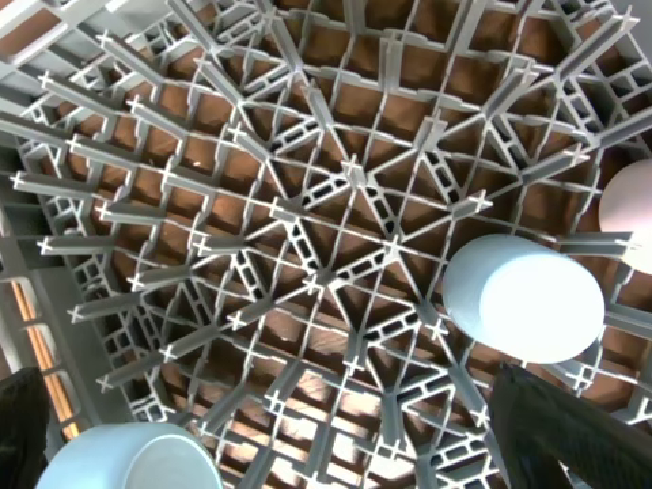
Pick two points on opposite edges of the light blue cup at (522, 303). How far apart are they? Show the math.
Physical size ~ 5.8 cm
Edge pixels: (502, 352), (547, 247)
Size in the image = sqrt((547 - 502)**2 + (352 - 247)**2) = 114 px
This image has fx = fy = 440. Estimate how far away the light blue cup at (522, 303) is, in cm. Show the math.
Distance from the camera = focal length * physical size / size in the image = 440 * 5.8 / 114 = 22.4 cm
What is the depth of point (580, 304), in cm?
21.1
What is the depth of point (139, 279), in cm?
28.8
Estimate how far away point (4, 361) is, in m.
0.418
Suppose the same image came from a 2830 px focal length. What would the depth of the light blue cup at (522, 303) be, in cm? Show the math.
Distance from the camera = focal length * physical size / size in the image = 2830 * 5.8 / 114 = 144.0 cm
